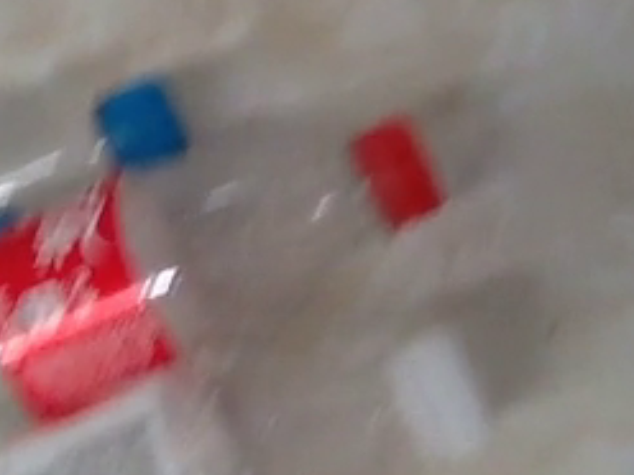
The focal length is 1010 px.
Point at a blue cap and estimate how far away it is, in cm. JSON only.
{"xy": [139, 121], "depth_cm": 31.9}
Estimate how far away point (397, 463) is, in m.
0.282
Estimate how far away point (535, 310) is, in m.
0.287
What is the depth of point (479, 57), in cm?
33.1
